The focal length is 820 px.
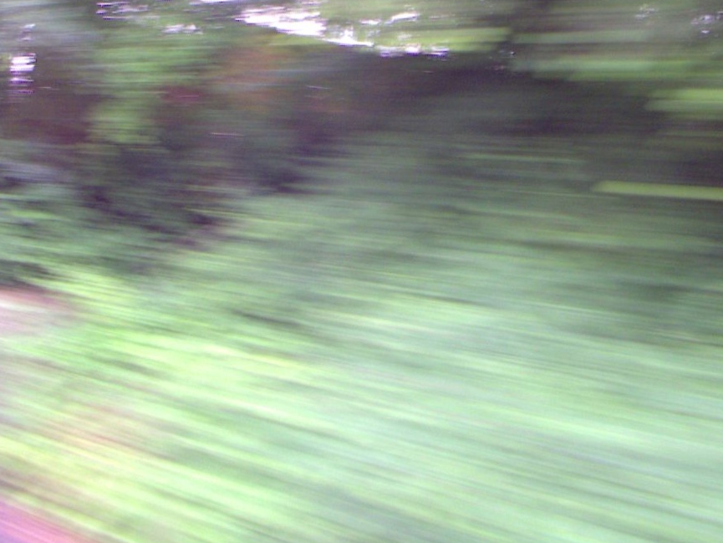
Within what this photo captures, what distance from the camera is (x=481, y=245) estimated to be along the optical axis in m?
4.30

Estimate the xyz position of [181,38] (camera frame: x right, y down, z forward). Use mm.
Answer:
(-1672, -2081, 7559)

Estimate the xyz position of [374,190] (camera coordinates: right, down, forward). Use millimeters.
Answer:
(87, -548, 5801)

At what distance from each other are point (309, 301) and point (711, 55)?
2651 mm

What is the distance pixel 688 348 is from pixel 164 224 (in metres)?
6.12

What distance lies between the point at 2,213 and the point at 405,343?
5.07m

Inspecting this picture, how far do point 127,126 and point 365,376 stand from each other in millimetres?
4450

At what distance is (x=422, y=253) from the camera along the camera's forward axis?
4982 mm

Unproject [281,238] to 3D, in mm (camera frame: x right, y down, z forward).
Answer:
(-543, -215, 5514)

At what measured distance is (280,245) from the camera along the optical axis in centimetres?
546

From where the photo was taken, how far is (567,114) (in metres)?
6.16

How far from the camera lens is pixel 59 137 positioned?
27.0ft

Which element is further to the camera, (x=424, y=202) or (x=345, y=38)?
(x=424, y=202)

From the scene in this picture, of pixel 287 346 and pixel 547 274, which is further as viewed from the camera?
pixel 287 346

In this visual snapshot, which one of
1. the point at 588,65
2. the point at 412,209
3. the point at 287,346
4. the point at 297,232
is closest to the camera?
the point at 588,65

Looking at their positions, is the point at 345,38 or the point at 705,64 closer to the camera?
the point at 705,64

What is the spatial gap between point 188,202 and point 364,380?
6035 mm

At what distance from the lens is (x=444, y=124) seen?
5908mm

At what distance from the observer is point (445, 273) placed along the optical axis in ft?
14.8

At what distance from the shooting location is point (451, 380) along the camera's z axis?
3372mm

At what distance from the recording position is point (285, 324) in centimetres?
530

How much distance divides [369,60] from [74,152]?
4087mm

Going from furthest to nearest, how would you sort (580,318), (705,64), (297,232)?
(297,232), (580,318), (705,64)
